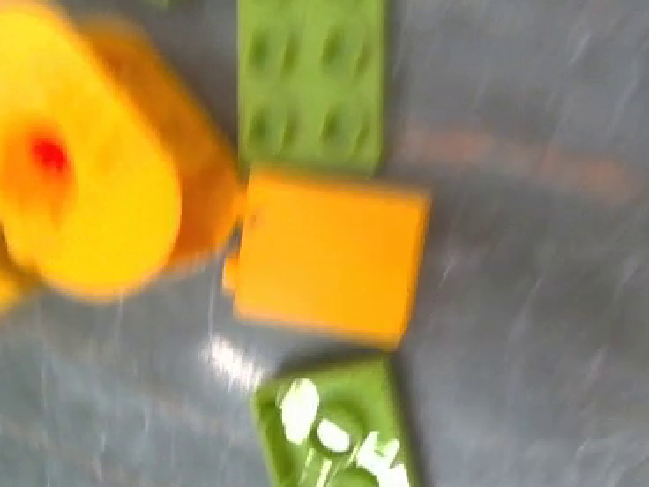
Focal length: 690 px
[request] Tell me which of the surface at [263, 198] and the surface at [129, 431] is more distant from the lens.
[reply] surface at [129, 431]
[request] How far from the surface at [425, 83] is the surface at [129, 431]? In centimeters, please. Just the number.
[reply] 11.5
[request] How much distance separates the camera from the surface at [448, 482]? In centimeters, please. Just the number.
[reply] 16.3
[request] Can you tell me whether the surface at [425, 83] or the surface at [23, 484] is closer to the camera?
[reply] surface at [425, 83]
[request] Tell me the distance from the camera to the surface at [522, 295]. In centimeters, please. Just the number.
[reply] 15.5
